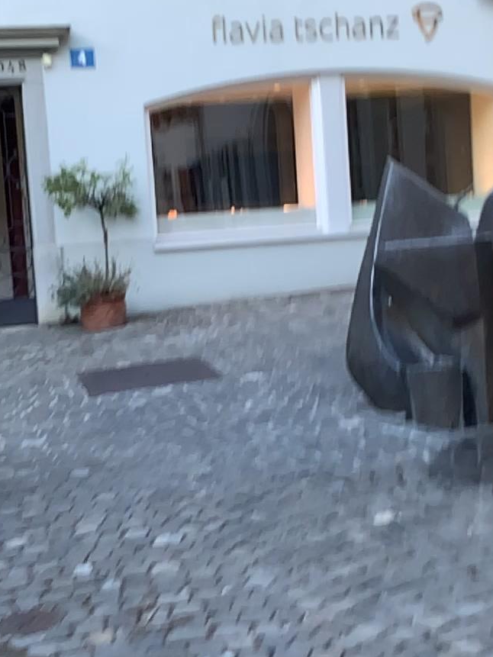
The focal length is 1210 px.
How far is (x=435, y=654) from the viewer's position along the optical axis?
315 centimetres

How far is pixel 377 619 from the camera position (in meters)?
3.40

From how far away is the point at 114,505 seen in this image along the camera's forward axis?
190 inches

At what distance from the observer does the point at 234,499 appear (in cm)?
469

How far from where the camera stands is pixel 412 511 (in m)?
4.32

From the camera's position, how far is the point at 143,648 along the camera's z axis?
342 cm
